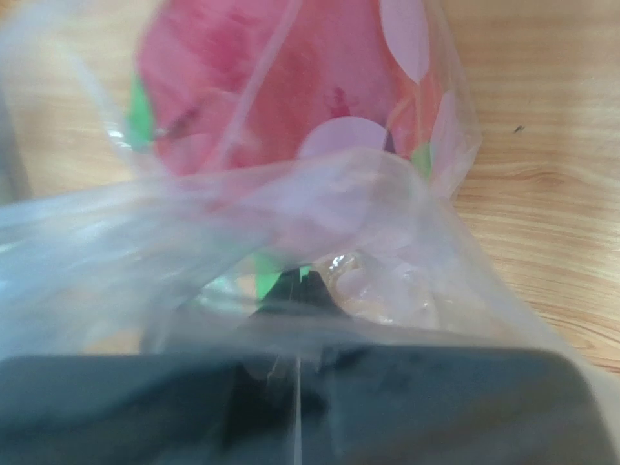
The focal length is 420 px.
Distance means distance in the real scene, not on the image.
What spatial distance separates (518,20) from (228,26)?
0.112 meters

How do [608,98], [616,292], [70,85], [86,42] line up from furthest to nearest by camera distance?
[70,85] > [86,42] > [616,292] > [608,98]

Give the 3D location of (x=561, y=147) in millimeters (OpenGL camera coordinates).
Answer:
(91, 31, -151)

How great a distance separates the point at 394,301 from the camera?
0.178 m

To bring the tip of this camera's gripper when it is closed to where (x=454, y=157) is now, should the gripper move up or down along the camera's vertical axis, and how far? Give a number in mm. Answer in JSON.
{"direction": "up", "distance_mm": 47}

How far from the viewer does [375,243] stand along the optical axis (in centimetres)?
17.1

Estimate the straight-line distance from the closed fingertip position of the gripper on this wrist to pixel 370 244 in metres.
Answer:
0.038

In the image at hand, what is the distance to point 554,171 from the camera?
6.11 inches

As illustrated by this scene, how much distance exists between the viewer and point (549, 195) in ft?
0.522

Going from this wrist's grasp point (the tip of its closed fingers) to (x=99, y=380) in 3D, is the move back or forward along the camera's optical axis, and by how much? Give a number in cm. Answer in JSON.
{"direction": "back", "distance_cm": 11.7}

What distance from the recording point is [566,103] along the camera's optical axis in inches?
5.73

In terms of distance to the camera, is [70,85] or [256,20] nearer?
[256,20]

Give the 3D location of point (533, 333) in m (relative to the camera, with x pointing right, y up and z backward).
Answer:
(0.095, -0.043, -0.179)

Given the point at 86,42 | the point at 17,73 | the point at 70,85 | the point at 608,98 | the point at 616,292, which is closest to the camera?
the point at 608,98

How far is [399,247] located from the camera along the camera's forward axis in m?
0.174

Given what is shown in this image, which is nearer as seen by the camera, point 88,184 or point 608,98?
point 608,98

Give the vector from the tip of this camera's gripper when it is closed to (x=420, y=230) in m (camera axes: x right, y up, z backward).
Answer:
(0.050, 0.018, -0.024)

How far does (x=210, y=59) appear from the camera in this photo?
17.8cm

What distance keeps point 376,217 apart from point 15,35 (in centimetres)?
28.2

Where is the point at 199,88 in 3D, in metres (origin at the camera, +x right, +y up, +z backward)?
(-0.048, 0.063, -0.179)

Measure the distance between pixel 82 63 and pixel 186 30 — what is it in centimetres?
11.4

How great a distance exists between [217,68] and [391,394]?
17.4 centimetres

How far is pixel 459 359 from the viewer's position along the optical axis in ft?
0.111

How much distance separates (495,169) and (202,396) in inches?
6.29

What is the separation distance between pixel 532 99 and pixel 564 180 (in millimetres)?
32

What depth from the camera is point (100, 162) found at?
28.4cm

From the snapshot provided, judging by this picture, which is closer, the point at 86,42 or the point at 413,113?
the point at 413,113
